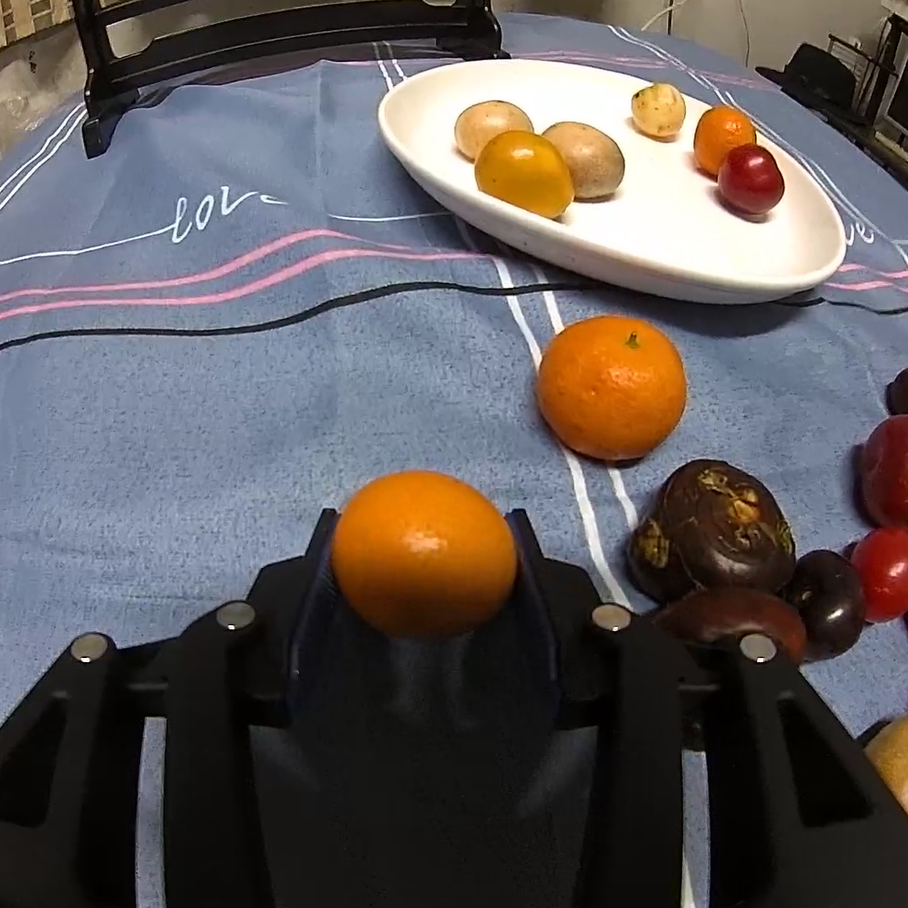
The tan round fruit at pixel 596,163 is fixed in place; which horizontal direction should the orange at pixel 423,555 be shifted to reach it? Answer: right
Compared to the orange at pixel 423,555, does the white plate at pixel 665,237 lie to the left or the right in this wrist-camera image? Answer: right
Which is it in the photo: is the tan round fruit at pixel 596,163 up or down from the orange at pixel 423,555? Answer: up
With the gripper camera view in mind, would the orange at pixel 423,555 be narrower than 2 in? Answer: yep
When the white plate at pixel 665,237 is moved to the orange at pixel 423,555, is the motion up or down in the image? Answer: down
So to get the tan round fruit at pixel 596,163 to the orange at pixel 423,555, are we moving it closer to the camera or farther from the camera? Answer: closer
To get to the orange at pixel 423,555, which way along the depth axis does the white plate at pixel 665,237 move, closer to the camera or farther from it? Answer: closer
